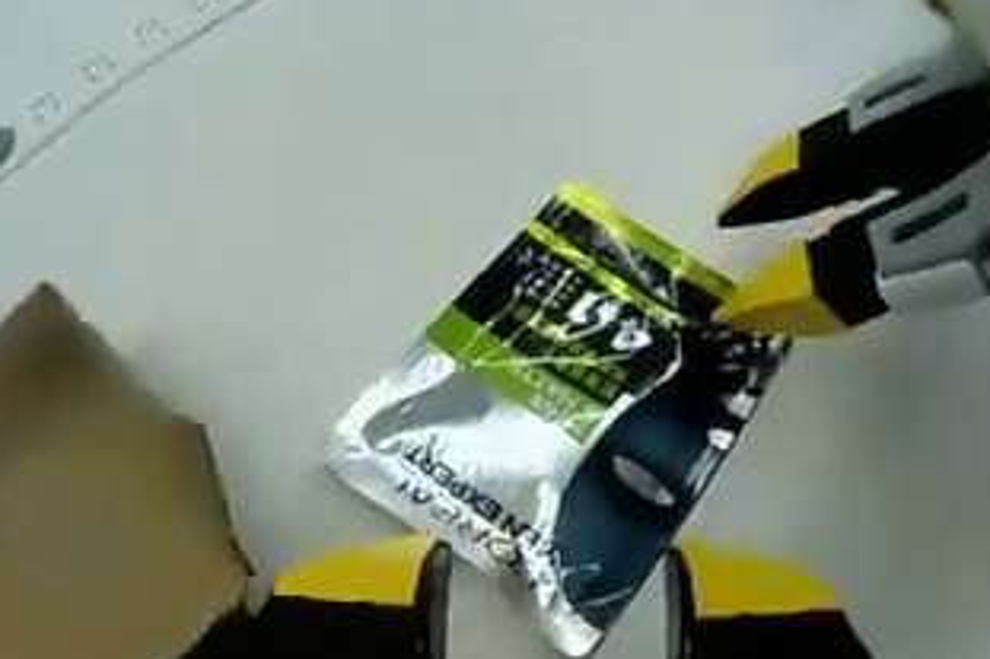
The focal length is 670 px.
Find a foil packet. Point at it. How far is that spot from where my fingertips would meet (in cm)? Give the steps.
Where the fingertips would meet: at (547, 494), depth ≈ 12.4 cm
Foil packet: at (552, 431), depth ≈ 23.3 cm
Forward = object depth - fingertip depth = 23.3 - 12.4 = 10.9 cm
Right of the fingertips ≈ 0.0 cm
Down from the fingertips ≈ 2.0 cm
Straight-line distance = √(forward² + right² + down²) = √(10.9² + 0.0² + 2.0²) = 11.1 cm
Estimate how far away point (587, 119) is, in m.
0.331
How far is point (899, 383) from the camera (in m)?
0.259
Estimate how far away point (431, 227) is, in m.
0.285
